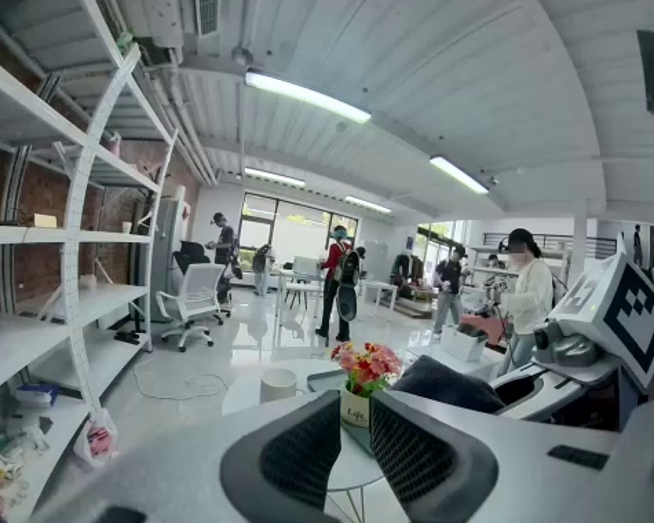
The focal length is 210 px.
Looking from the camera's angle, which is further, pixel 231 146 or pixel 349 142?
pixel 231 146

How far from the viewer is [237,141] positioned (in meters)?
3.32

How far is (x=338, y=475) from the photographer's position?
9.80 inches

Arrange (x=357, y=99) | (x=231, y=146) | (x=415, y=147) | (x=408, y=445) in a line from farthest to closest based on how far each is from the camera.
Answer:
(x=231, y=146)
(x=415, y=147)
(x=357, y=99)
(x=408, y=445)

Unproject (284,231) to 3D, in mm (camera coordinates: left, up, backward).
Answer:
(1057, 740, -5219)

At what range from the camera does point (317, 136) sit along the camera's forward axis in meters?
2.97

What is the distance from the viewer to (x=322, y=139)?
9.907 feet

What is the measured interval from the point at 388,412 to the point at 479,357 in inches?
74.00

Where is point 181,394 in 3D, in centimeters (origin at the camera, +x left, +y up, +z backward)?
(101.8, -85.1, -111.2)

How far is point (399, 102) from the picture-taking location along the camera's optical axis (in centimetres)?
187.7

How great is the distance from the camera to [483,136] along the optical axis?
188.3 centimetres

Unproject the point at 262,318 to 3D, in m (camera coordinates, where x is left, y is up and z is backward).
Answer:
(0.977, -0.831, -3.006)

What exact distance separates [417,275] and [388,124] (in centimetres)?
342.9

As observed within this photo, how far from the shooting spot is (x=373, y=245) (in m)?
5.00

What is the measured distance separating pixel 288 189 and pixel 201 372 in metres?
4.58

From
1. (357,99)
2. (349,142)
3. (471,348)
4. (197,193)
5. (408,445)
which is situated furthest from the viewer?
(197,193)

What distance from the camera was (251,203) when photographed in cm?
510.4

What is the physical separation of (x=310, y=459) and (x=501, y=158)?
11.006 ft

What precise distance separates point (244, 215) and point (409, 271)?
4.20 m

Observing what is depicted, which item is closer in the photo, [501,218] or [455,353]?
[455,353]

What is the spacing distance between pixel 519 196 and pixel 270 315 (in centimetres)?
465.9

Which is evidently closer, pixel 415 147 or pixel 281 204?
pixel 415 147

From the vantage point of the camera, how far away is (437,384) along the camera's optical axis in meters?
0.12
